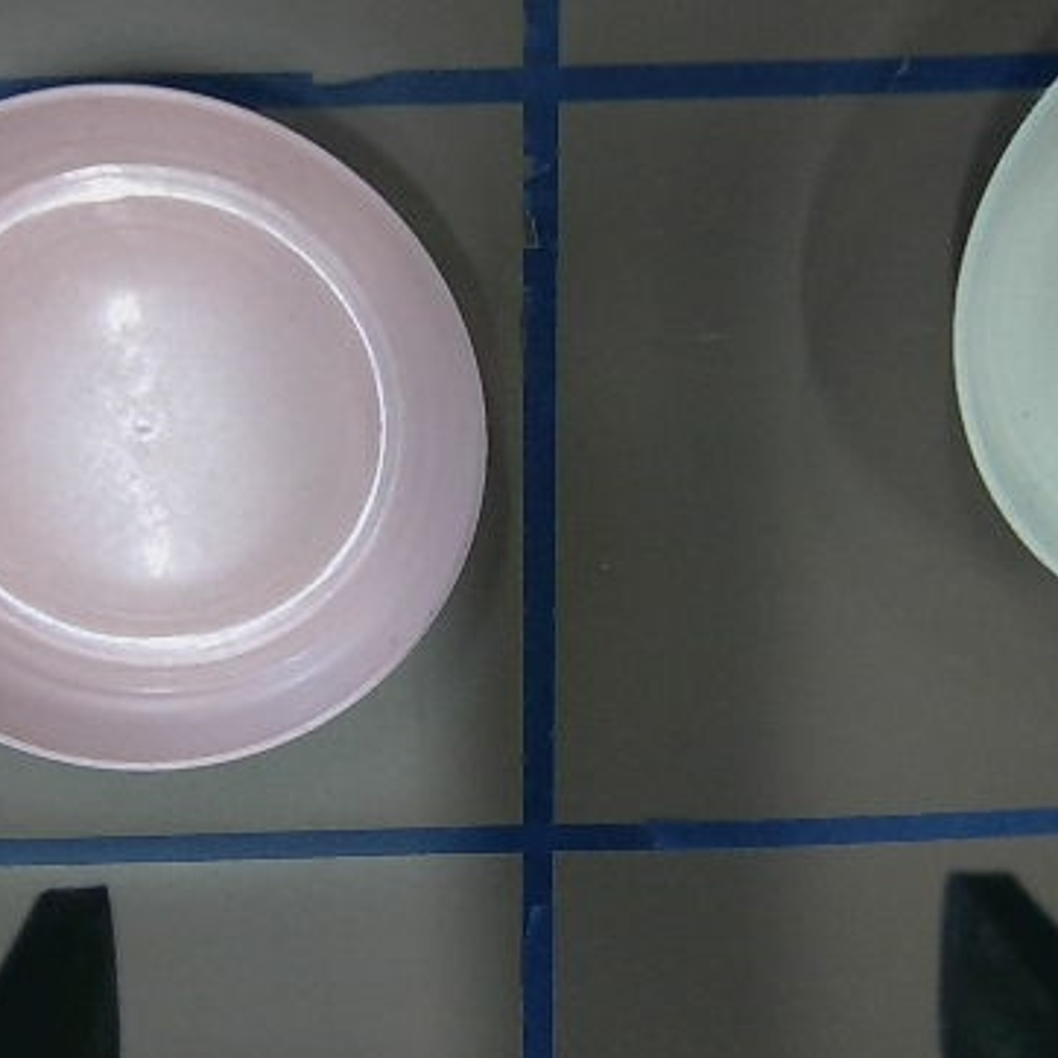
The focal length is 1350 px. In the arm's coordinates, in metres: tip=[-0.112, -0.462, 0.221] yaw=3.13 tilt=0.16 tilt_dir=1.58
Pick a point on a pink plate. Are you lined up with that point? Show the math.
Pink plate: pixel (130, 398)
Where the gripper would land: (455, 413)
Error right in the image ~ -0.094 m
Error up in the image ~ 0.004 m
Image right, in the arm's axes = (cos(yaw), sin(yaw)) = (cos(3.13), sin(3.13)) = (-1.000, 0.012)
Image up, in the arm's axes = (-sin(yaw), cos(yaw)) = (-0.012, -1.000)
Move = error right * image right + error up * image up = -0.094 * (-1.000, 0.012) + 0.004 * (-0.012, -1.000) = (0.094, -0.005) m
New position = tip + move = (-0.112, -0.462) + (0.094, -0.005) = (-0.018, -0.467) m
Distance to move = sqrt(0.094**2 + (-0.005)**2) = 0.094 m
Lined up (within 0.02 m)? 0.094 >= 0.02, so no
